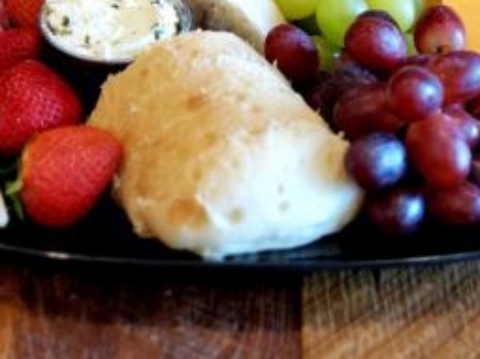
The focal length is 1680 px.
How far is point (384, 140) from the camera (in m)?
0.602
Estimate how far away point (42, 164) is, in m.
0.611
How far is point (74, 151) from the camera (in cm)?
61.6
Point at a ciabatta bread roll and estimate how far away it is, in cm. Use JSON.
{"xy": [223, 151], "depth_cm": 60.2}
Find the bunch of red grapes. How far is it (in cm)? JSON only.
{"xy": [401, 115], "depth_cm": 61.0}
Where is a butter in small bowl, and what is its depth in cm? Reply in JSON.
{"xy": [112, 17], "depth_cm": 69.5}
